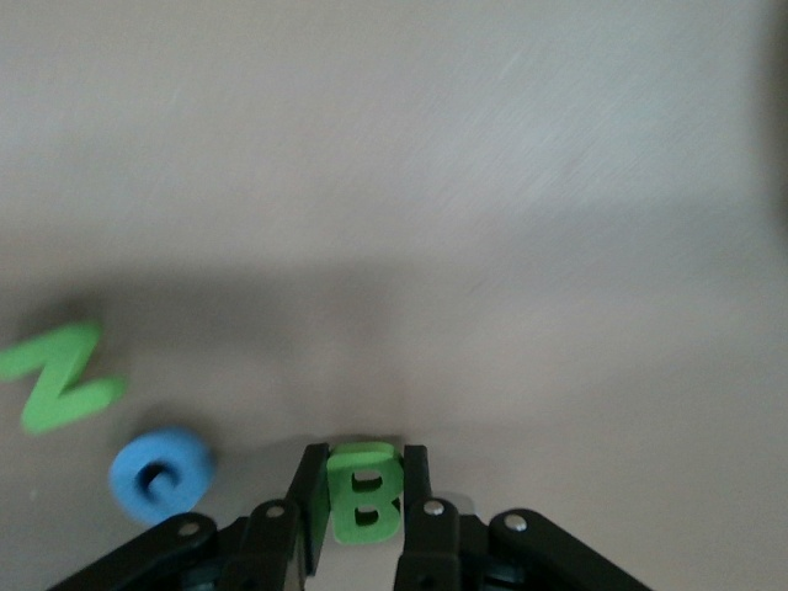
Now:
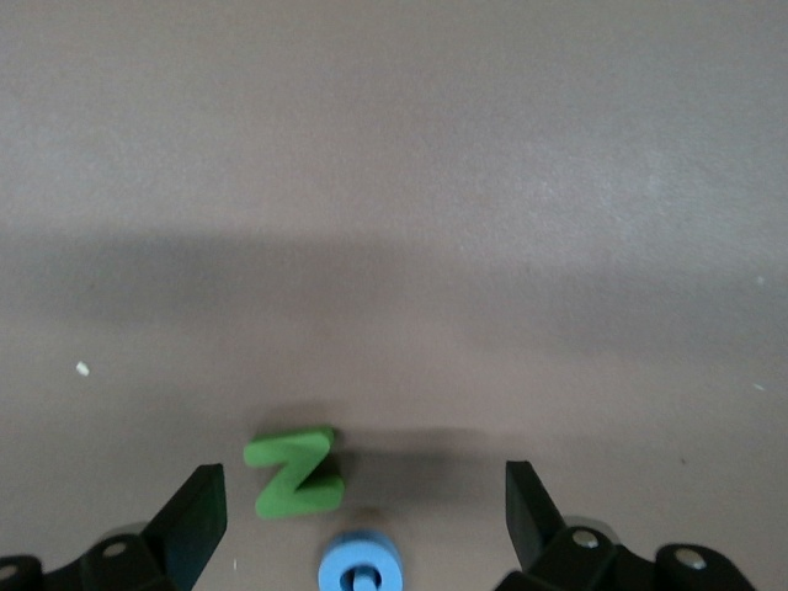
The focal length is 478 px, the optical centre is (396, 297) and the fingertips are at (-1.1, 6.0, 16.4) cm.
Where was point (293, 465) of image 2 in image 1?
[51, 368]
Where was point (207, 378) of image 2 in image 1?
out of view
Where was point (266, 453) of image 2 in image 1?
[20, 361]
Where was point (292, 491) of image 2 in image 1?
[56, 397]
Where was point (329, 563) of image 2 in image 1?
[121, 465]
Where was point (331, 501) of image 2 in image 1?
[102, 399]
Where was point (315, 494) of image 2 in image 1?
[83, 394]
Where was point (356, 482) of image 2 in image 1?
[138, 375]
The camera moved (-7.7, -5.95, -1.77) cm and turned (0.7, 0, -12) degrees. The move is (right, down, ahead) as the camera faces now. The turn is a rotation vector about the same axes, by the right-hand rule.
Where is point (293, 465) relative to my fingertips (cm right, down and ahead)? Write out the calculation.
Match in image 1: (51, 368)
Lens distortion: small
Corrected for the turn = (51, 368) rotated by (-0.7, 0, 12) degrees = (43, 301)
Parallax in x = 43 - 293 = -250 px
Pixels from centre = 43 - 396 = -353 px
Depth = (focal length * move right - pixels from centre * move ahead) / parallax = (478 * (-7.7) - (-353) * (-1.77)) / (-250) = (-3680.6 - 624.81) / (-250) = -4305.41 / (-250) = 17.2 cm
Right of the camera = (x - centre x) * depth / focal length = (293 - 396) * 17.2 / 478 = -3.7 cm
Down from the camera = (y - centre y) * depth / focal length = (465 - 297) * 17.2 / 478 = 6.0 cm
Offset = (right, down, depth) - fingertips = (-3.7, 6.0, 17.2) - (-1.1, 6.0, 16.4) = (-2.6, 0.0, 0.8) cm
Would closing now pinch that exact spot? maybe
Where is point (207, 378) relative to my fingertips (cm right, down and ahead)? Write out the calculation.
Match in image 1: out of view, so can't triangulate
Estimated depth ~ 17.4 cm
Right of the camera = (x - centre x) * depth / focal length = (207 - 396) * 17.4 / 478 = -6.9 cm
Down from the camera = (y - centre y) * depth / focal length = (378 - 297) * 17.4 / 478 = 2.9 cm
Offset = (right, down, depth) - fingertips = (-6.9, 2.9, 17.4) - (-1.1, 6.0, 16.4) = (-5.8, -3.1, 1.0) cm
Would closing now pinch that exact spot? no
